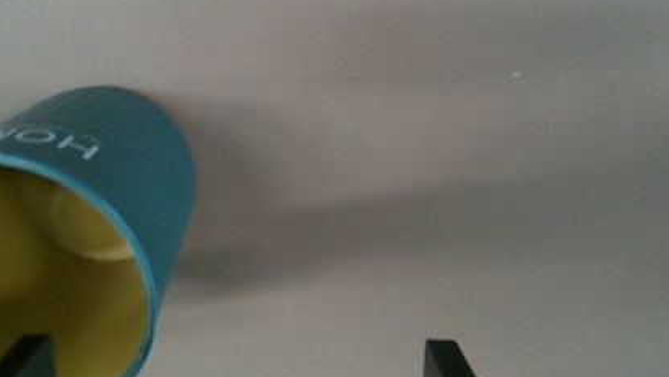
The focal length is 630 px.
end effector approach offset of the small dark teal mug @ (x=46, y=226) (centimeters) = 10
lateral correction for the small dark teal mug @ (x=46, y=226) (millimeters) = 90 left
